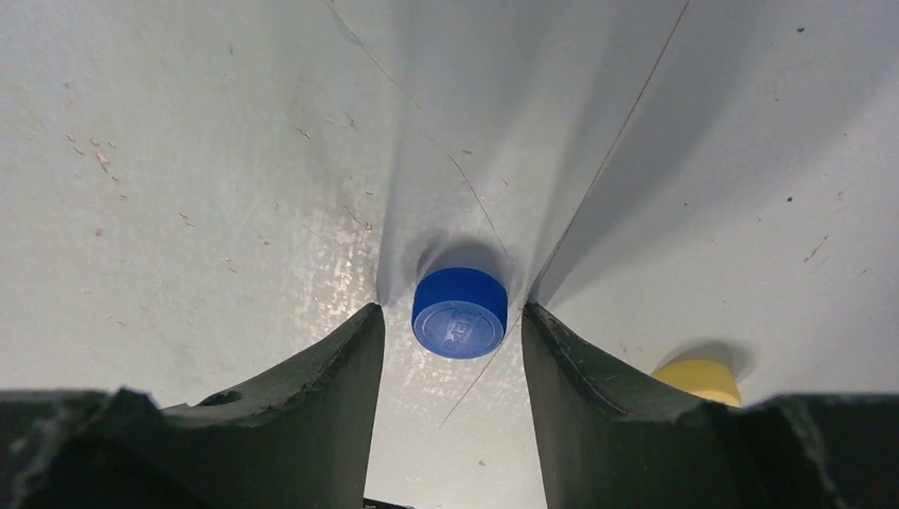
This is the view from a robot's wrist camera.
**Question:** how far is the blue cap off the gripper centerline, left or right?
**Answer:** Right 0.1 inches

